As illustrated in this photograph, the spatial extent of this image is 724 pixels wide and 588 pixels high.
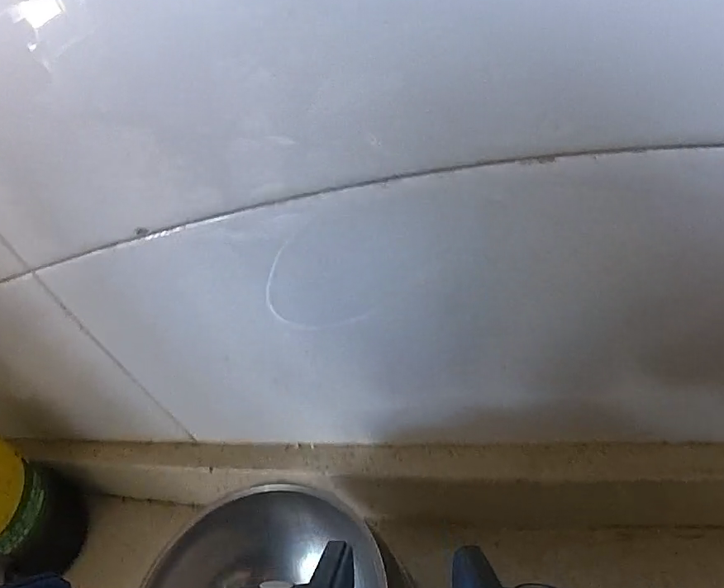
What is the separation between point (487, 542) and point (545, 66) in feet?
0.654

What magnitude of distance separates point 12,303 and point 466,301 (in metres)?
0.204

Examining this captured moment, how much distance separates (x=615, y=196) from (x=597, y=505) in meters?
0.132

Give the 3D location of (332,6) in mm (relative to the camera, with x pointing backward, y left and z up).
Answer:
(-134, 8, 68)

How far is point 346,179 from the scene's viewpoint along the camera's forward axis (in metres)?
0.169

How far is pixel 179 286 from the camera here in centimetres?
21.8

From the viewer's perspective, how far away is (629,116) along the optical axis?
0.135 metres

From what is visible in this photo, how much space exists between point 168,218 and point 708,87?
16.2 cm

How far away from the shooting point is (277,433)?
0.279 metres

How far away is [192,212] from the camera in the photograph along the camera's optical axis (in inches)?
7.51

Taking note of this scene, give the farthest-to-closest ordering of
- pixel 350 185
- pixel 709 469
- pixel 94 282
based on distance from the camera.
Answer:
pixel 94 282, pixel 709 469, pixel 350 185

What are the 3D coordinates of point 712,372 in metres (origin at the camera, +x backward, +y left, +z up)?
(-0.181, -0.117, -0.022)

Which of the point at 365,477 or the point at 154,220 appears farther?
the point at 365,477

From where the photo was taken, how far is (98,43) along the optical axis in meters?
0.151

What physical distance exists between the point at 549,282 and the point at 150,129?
0.126 metres

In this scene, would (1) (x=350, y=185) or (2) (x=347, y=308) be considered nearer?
(1) (x=350, y=185)

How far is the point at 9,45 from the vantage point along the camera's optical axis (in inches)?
6.07

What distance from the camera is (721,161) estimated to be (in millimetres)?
134

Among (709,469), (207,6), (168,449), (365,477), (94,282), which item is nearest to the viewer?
(207,6)

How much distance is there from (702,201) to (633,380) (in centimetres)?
7.4

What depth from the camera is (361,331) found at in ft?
0.699

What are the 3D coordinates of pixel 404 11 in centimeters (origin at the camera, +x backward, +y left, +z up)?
(-13.1, -0.9, 6.6)

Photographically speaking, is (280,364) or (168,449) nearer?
(280,364)
